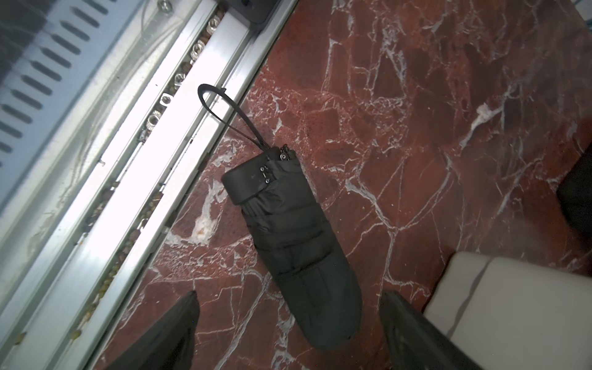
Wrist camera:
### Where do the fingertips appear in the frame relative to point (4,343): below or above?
Above.

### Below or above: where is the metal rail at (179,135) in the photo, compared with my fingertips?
Above.

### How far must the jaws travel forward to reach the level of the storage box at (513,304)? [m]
0.053

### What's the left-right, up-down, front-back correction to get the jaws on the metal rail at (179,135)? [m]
left 0.093, up 0.044, forward 0.105

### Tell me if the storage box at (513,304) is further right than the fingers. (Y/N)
Y.

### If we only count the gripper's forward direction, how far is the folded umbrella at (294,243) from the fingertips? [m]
0.057

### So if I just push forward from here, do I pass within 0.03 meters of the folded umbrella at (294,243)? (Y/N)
Y.

